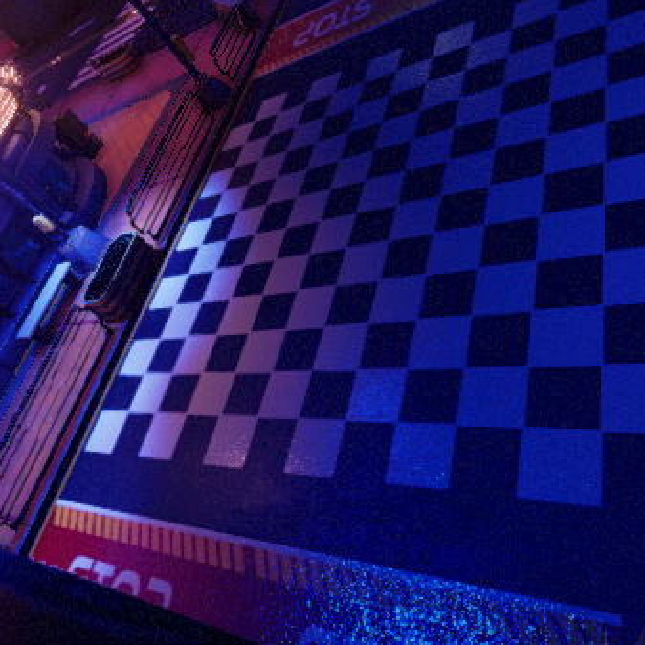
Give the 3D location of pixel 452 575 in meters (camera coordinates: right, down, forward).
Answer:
(1.54, 3.04, 7.97)

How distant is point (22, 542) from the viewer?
40.2 ft

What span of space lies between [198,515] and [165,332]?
4.82 meters

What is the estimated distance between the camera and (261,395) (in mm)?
11265

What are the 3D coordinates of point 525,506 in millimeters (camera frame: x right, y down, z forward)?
(2418, 2194, 7966)

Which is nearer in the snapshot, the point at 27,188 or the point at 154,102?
the point at 27,188

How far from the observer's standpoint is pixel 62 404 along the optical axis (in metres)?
13.5

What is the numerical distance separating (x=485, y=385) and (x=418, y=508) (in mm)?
1952

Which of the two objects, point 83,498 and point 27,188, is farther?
point 27,188

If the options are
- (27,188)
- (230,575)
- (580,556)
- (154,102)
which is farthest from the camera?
(154,102)

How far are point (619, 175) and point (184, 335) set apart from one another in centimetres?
885

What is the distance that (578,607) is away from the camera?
7.15m

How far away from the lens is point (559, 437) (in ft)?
26.9

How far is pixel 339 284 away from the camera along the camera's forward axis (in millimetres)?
11758

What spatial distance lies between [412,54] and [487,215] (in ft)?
20.3

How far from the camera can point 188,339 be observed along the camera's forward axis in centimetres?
1331

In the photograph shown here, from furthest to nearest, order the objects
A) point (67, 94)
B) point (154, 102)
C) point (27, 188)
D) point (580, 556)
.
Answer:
point (67, 94) → point (154, 102) → point (27, 188) → point (580, 556)

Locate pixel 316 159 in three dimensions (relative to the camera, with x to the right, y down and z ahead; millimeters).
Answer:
(-179, -3943, 14488)

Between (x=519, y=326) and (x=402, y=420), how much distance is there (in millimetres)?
2189

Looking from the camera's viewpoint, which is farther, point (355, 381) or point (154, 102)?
point (154, 102)

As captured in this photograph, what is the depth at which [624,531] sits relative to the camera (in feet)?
24.0

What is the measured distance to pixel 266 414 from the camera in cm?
1094

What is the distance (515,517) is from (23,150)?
53.3 feet
